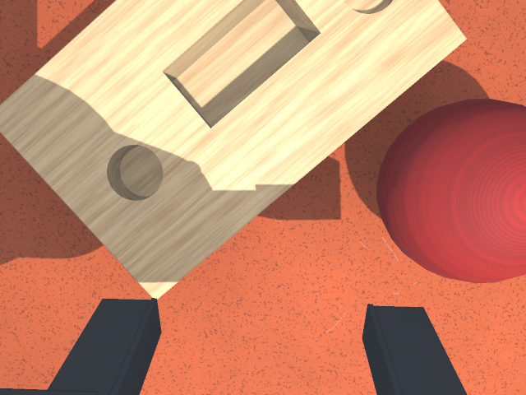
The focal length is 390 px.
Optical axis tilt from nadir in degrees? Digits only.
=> 7
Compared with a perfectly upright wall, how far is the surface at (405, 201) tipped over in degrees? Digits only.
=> 27
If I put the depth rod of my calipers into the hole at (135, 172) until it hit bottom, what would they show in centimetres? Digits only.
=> 1.4
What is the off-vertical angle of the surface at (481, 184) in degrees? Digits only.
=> 67
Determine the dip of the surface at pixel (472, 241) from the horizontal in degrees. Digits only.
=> 36
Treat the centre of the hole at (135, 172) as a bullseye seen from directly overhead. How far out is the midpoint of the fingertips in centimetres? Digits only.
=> 6.2
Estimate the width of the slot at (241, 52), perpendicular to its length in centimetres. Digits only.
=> 2.7
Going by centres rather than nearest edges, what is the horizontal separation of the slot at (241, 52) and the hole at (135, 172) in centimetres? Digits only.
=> 5.9
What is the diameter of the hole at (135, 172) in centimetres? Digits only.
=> 2.1
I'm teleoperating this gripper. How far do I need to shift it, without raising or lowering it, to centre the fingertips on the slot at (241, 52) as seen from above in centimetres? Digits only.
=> 8.4
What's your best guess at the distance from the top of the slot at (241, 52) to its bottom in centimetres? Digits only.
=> 1.9
